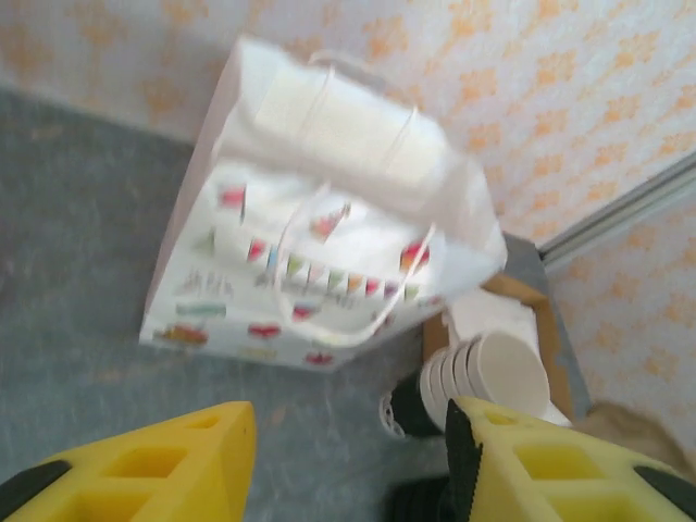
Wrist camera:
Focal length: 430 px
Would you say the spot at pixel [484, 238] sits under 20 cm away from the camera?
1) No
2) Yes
1
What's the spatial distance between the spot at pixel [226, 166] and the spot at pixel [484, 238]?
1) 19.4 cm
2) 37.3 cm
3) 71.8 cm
1
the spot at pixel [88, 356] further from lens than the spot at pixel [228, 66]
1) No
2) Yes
2
